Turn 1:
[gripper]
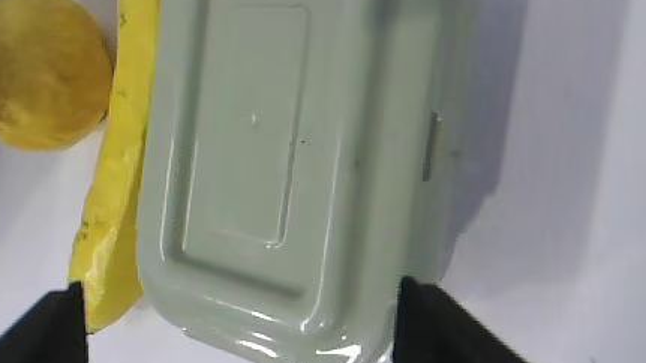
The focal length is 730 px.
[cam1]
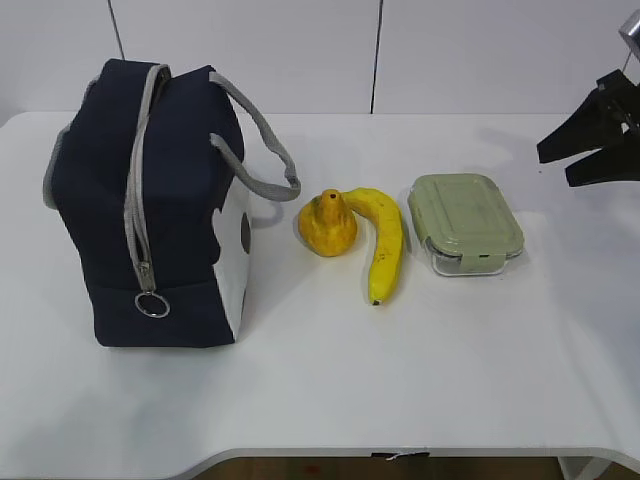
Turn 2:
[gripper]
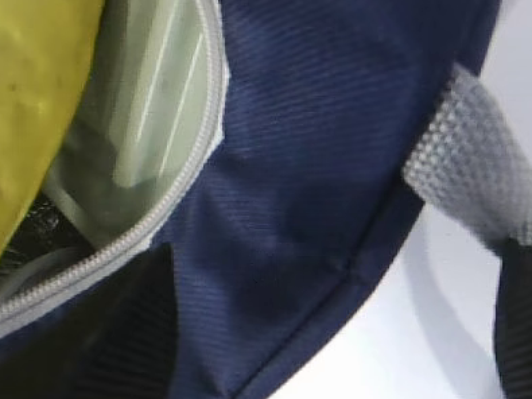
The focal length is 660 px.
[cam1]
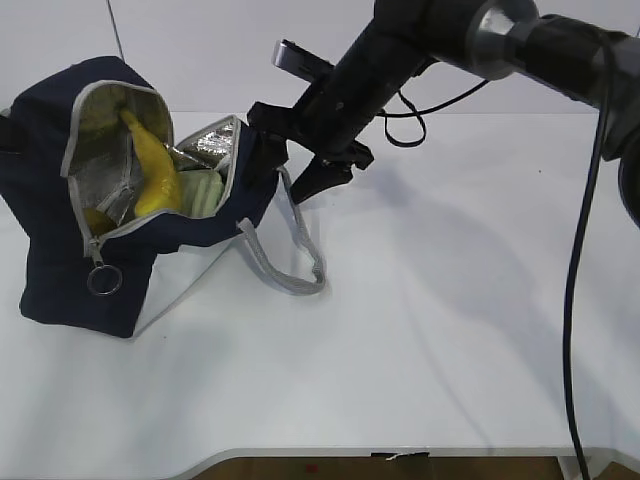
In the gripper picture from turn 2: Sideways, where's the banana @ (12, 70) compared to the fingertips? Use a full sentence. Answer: The side-to-side move that centers the gripper on the banana @ (12, 70) is 7.7 cm to the left.
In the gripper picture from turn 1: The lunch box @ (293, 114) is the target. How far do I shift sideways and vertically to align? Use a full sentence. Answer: In the wrist camera view, aligning the jaws with the lunch box @ (293, 114) takes a move of 1.9 cm to the right and 0.2 cm up.
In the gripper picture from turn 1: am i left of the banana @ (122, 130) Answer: No.
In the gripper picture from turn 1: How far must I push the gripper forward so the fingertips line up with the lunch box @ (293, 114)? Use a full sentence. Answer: The fingertips would come level with the lunch box @ (293, 114) after a forward move of 10.2 cm.
